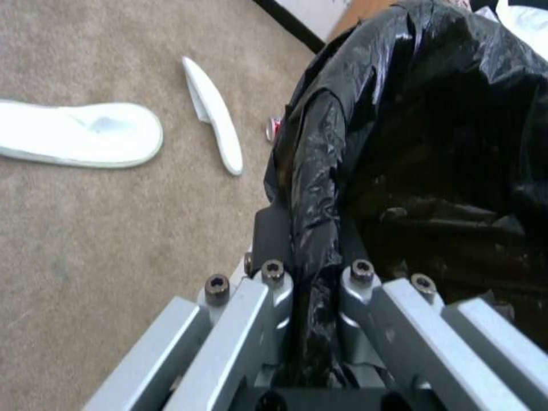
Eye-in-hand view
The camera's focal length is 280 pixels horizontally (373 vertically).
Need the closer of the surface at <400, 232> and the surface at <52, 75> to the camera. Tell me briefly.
That's the surface at <400, 232>.
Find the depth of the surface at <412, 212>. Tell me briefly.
Maybe 0.188 metres.
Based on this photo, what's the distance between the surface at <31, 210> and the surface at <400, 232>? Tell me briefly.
Close to 0.497 metres.
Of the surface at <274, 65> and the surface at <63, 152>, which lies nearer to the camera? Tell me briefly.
The surface at <63, 152> is closest.
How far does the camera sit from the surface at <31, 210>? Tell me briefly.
Close to 0.407 metres.
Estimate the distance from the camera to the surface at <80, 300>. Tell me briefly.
I'd estimate 0.401 metres.
